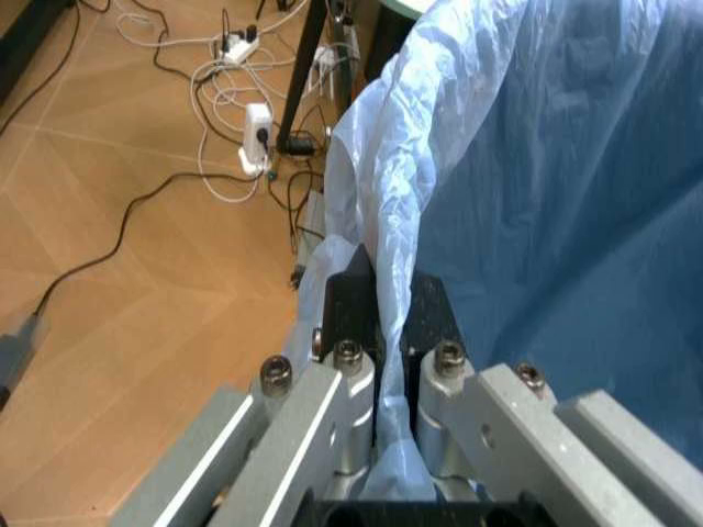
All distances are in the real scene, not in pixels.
The direct distance between the spot at (48,88) and the spot at (107,235) works out to 0.503 m.
The direct distance between the spot at (91,403) and the spot at (115,78) works out to 0.892 m.
The direct distance between the spot at (67,131) and the spot at (654,26) works out to 1.337 m.
Depth-wise, of the spot at (67,131) and the spot at (91,403), the nearer is the spot at (91,403).
The spot at (115,78) is at a depth of 1.213 m.
From the viewpoint of this photo, the spot at (245,32) is 1.612 m away.
The scene depth at the spot at (107,235) is 0.919 m.
